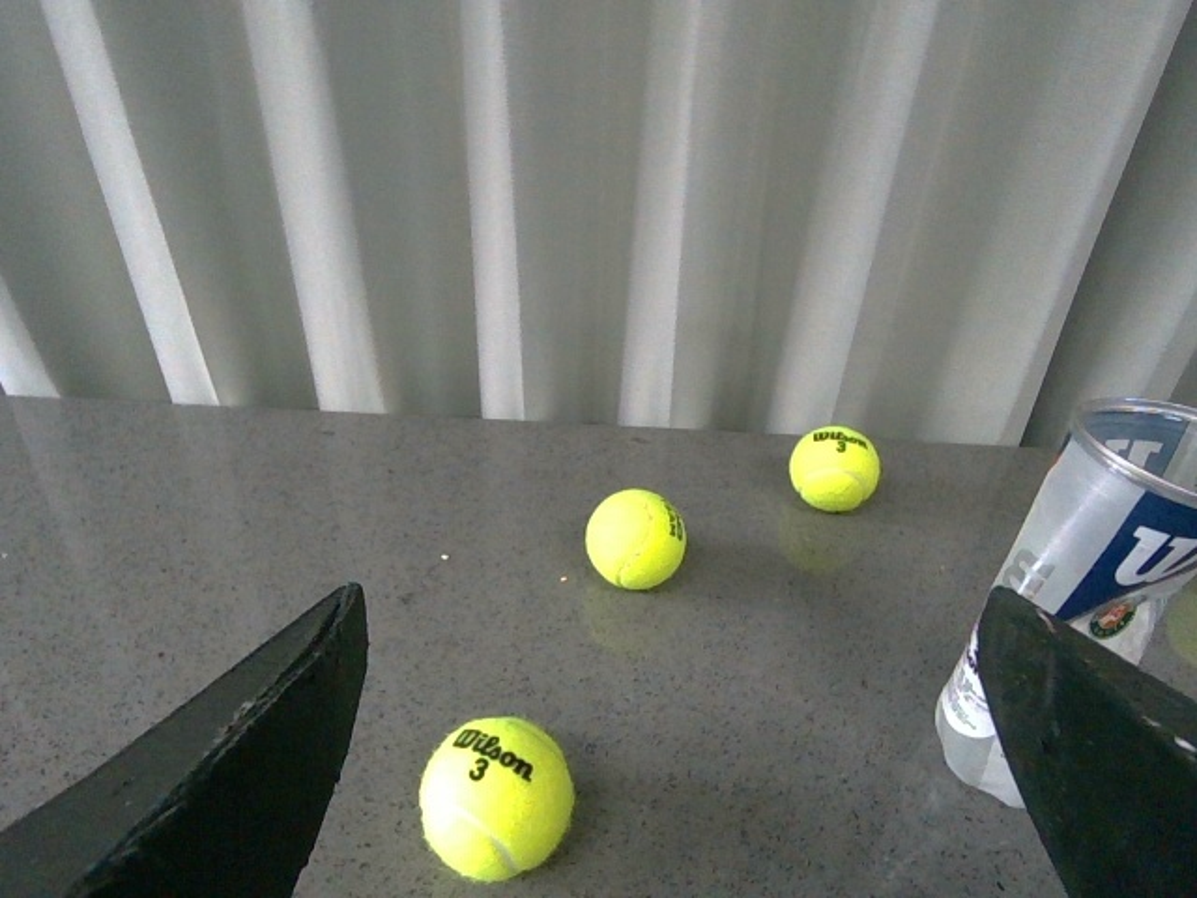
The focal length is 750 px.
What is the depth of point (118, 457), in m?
0.62
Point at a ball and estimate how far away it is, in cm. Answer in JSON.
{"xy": [496, 786], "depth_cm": 31.2}
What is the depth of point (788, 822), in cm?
36.9
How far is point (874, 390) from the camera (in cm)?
70.3
